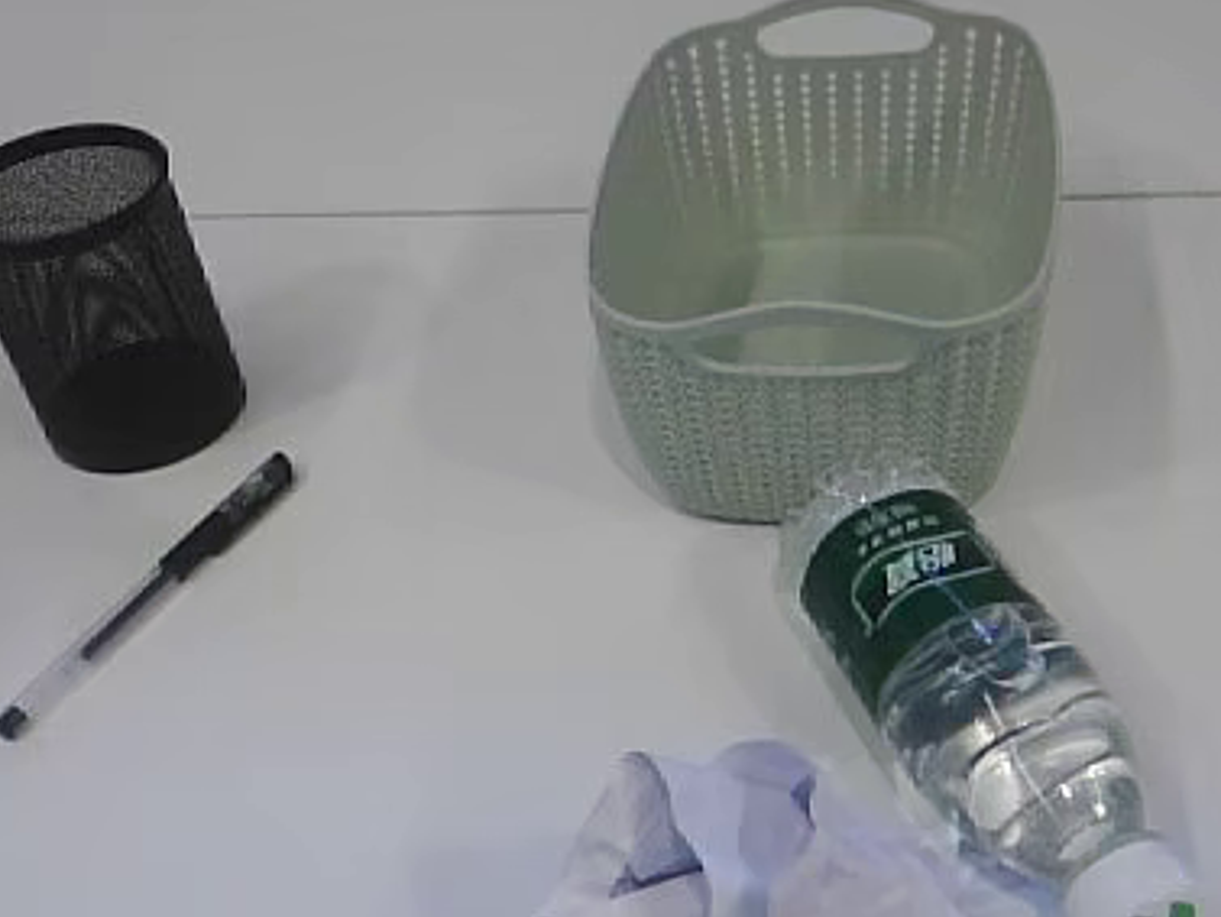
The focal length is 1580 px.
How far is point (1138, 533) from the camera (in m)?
0.538
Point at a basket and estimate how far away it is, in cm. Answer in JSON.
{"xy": [824, 228], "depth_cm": 67.2}
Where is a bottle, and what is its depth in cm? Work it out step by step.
Pixel: (1002, 730)
Opposite edges: (909, 782), (1077, 656)
Span in pixels = √((1077 - 909)² + (782 - 656)²) = 210 px
Real span ≈ 5.8 cm
Distance from the camera = focal length × real span / span in pixels = 1580 × 5.8 / 210 = 43.6 cm
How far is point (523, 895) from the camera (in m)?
0.460
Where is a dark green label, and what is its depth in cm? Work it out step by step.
Pixel: (901, 568)
Opposite edges: (824, 641), (977, 532)
Span in pixels = √((977 - 824)² + (641 - 532)²) = 188 px
Real span ≈ 5.5 cm
Distance from the camera = focal length × real span / span in pixels = 1580 × 5.5 / 188 = 46.2 cm
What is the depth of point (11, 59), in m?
0.909
